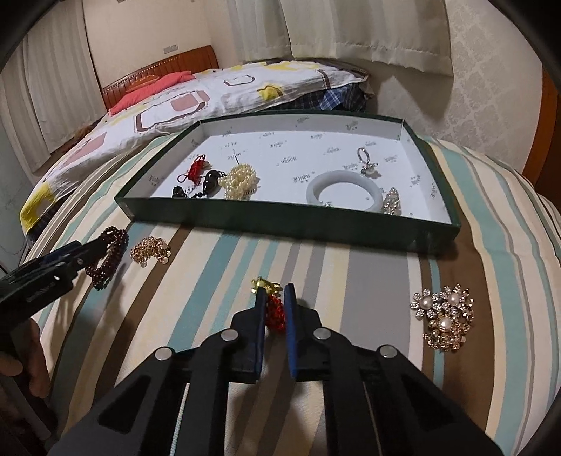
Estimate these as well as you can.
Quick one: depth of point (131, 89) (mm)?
about 1368 mm
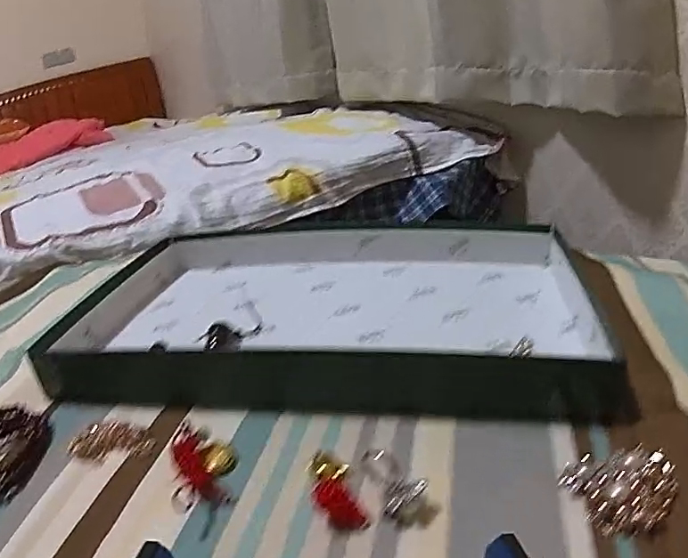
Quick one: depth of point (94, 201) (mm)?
about 789 mm
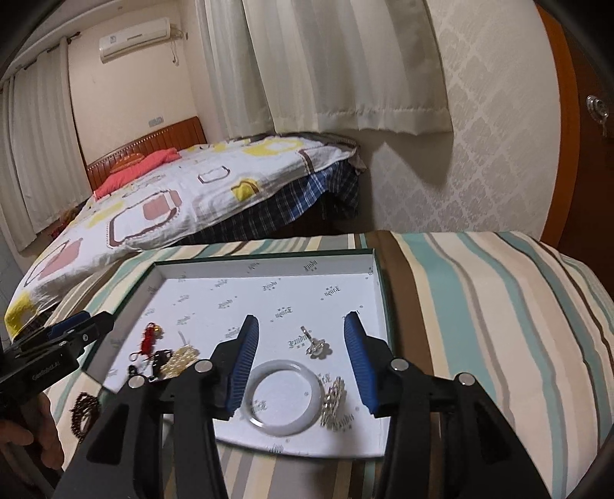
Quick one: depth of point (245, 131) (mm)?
about 1150 mm
